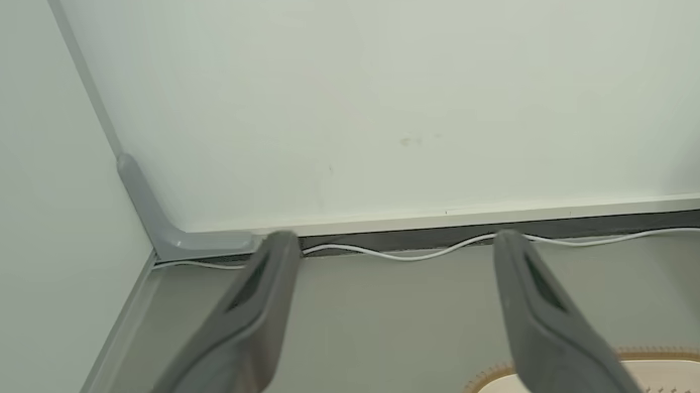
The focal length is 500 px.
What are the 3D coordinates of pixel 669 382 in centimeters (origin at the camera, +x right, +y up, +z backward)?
(29.8, -17.4, -43.0)

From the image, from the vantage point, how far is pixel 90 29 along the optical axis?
0.59 meters

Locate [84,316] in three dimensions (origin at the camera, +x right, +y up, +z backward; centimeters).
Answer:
(-29.8, -13.6, -55.9)

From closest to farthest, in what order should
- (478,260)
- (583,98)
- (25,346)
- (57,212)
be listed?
(25,346)
(57,212)
(583,98)
(478,260)

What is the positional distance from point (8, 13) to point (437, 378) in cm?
59.1

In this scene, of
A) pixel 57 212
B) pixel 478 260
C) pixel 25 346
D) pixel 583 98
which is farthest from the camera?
pixel 478 260

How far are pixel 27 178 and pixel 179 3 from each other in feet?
0.82

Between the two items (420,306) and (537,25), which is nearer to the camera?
(537,25)

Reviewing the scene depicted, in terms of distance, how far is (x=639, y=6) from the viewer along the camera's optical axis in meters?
0.58

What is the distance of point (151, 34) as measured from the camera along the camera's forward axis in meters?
0.60

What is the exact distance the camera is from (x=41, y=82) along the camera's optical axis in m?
0.53

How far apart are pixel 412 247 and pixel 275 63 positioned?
33.9 cm

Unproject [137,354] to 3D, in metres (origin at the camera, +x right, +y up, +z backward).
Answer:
(-0.278, -0.208, -0.648)

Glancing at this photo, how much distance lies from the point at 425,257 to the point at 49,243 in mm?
485

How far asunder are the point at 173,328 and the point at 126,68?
0.34 metres

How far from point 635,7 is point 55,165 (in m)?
0.69

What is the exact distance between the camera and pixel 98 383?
57.1cm

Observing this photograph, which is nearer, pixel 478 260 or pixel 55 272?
pixel 55 272

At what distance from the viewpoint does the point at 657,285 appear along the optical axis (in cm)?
64.9

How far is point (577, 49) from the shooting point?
607 mm

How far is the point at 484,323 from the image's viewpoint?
63.1cm

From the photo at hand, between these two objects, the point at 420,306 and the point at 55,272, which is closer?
the point at 55,272

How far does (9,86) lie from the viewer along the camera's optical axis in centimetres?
48.4
